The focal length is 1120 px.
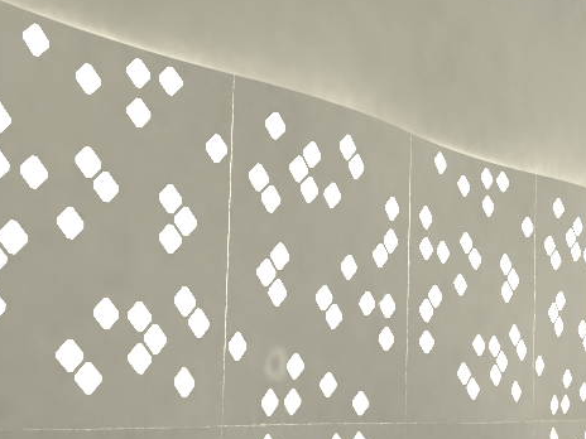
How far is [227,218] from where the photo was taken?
2.06 metres

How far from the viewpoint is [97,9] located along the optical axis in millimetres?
1931

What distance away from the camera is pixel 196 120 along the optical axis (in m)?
2.03

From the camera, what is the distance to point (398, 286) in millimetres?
2481

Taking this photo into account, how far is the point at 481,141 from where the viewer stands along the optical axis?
9.60 feet

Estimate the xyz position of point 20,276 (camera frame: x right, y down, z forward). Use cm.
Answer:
(-41, 9, 168)

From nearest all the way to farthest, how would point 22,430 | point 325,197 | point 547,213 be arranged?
point 22,430
point 325,197
point 547,213

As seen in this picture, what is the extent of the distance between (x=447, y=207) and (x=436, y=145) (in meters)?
0.15

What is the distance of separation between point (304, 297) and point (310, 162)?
1.00 feet

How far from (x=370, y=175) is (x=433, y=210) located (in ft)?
0.93

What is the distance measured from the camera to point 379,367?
2417mm

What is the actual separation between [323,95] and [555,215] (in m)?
0.95

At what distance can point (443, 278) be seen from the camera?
263 centimetres

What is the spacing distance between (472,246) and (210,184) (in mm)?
936

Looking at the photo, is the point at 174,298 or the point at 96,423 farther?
the point at 174,298

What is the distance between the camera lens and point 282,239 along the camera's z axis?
218cm

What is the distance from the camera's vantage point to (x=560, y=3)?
3325 mm

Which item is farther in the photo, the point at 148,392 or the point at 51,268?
the point at 148,392

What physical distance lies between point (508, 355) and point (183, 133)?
1211 millimetres

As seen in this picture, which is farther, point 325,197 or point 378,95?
point 378,95

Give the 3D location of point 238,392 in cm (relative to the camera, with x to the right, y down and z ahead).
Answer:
(-10, 32, 206)

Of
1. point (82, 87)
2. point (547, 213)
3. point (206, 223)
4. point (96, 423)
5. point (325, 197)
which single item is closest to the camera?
point (96, 423)

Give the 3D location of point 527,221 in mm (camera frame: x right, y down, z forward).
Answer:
(636, 7, 3091)
